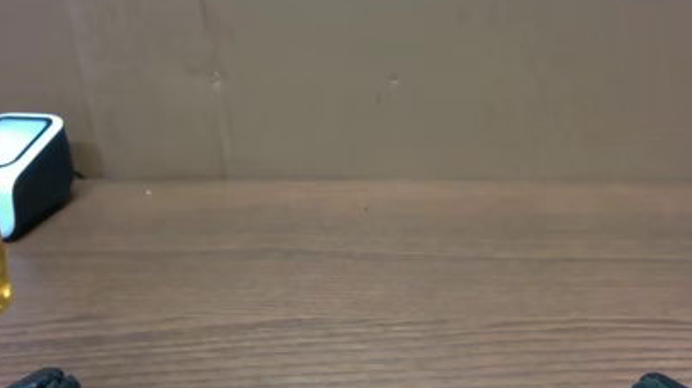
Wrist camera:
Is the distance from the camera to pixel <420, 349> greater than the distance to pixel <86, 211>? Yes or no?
no

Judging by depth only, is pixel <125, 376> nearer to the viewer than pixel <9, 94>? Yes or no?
yes

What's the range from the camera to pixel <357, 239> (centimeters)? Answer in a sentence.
It's about 51.6 cm away.

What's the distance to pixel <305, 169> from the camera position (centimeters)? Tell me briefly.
Estimated at 64.4 cm.

